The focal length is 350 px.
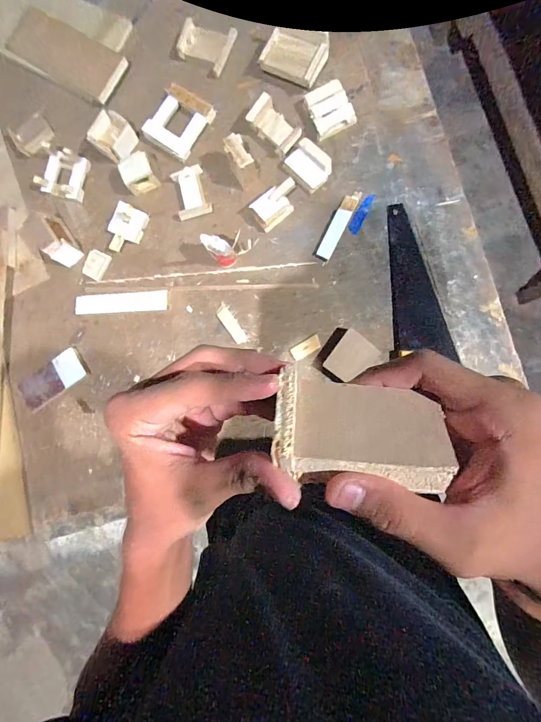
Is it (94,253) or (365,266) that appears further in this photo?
(94,253)

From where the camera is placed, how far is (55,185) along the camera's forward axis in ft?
2.429

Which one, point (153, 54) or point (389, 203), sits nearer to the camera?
point (389, 203)

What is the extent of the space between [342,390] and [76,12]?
41.48 inches

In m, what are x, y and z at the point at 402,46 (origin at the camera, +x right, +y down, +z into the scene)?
(0.250, -0.595, 0.659)

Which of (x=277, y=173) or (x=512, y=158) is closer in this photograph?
(x=277, y=173)

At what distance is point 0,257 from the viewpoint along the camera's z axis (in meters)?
0.740

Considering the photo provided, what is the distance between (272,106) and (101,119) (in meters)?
0.347

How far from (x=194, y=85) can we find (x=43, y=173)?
0.370 meters

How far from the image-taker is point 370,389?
18.0 centimetres

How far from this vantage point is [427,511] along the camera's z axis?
0.151 m

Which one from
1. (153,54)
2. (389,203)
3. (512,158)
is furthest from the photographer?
(512,158)

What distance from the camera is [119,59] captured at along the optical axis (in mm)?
725

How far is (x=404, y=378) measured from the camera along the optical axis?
0.571 feet

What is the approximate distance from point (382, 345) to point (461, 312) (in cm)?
14.5

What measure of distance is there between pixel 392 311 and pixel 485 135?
141.1 cm

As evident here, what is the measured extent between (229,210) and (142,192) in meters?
0.192

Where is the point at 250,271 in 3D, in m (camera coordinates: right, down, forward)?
(-0.039, -0.175, 0.682)

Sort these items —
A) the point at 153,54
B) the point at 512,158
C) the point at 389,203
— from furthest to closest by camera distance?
1. the point at 512,158
2. the point at 153,54
3. the point at 389,203

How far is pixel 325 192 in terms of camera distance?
66.9 centimetres

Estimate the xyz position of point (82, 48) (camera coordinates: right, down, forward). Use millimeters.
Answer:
(-396, -658, 735)

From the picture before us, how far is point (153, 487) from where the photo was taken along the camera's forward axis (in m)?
0.196

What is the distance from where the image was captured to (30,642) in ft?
5.300
